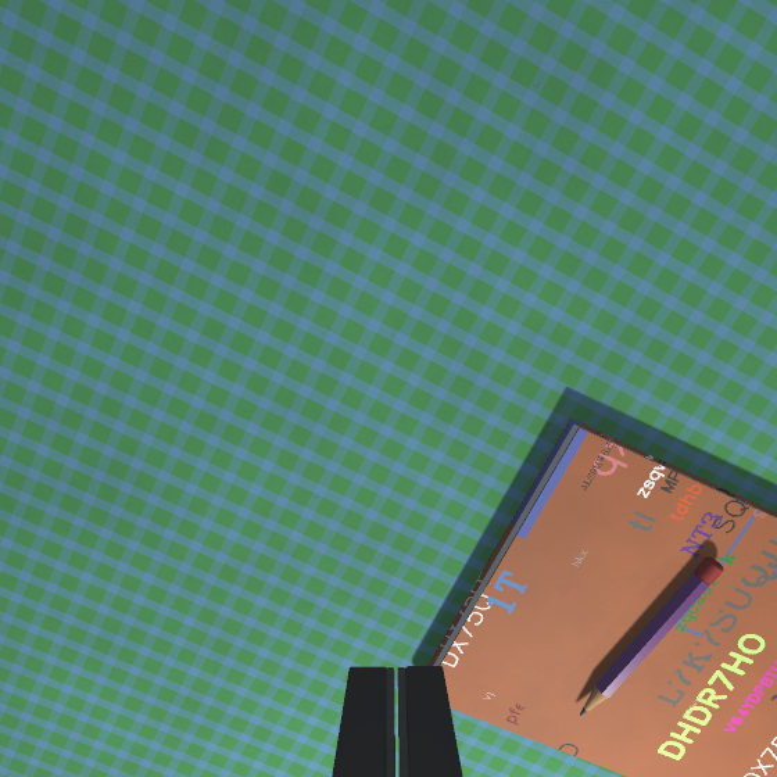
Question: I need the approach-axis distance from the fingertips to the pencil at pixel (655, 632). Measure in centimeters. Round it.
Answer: 11 cm

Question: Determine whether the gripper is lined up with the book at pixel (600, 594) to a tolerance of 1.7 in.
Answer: No

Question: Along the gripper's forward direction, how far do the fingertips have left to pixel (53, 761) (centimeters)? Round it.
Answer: 13 cm

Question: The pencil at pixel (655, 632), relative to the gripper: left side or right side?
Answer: Right

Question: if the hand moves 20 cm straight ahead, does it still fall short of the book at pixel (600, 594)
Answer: No

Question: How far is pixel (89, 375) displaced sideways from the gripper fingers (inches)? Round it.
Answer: Left: 5 in

